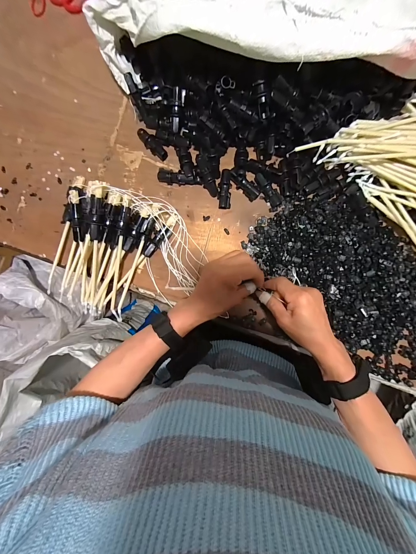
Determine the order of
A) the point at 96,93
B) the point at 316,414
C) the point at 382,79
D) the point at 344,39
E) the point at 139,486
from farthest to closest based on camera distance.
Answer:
the point at 96,93, the point at 382,79, the point at 344,39, the point at 316,414, the point at 139,486

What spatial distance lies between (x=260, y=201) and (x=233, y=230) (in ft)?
0.23

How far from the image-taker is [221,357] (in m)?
0.38

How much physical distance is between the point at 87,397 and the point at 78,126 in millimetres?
485

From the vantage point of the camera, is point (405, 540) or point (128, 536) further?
point (405, 540)

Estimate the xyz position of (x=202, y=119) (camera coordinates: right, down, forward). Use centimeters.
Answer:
(-0.9, -24.8, 36.9)

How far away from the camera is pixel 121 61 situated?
405mm

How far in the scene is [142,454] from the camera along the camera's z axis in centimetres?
18.8

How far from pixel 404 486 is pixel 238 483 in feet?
0.77

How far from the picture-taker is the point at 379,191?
1.248ft

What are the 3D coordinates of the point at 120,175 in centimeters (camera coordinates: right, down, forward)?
(-16.8, -19.6, 45.0)

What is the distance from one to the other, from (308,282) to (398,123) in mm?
271

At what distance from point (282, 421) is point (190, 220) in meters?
0.34

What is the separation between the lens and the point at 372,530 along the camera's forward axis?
0.17 m

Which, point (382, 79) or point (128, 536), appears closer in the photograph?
point (128, 536)

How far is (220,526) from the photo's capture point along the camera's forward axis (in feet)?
0.47

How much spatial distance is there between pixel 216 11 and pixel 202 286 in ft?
1.09

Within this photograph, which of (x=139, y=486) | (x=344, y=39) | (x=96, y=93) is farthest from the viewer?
(x=96, y=93)

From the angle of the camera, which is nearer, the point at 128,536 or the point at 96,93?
the point at 128,536

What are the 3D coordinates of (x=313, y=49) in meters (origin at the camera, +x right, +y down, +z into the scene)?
(0.126, -0.274, 0.280)

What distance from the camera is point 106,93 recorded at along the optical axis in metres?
0.45

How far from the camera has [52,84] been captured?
46.1cm

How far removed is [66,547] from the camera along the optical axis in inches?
5.60
